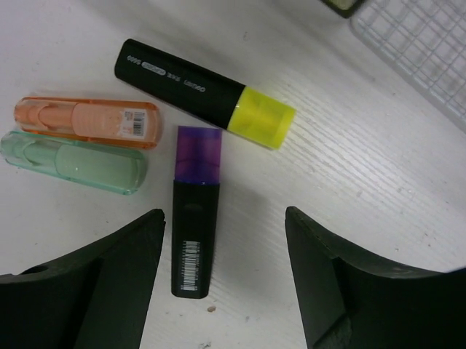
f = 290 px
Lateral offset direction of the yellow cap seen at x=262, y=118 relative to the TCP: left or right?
right
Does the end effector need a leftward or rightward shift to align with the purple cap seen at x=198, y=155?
left
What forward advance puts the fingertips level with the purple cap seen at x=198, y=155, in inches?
1.3 inches
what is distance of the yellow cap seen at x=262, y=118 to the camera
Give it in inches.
6.2 inches
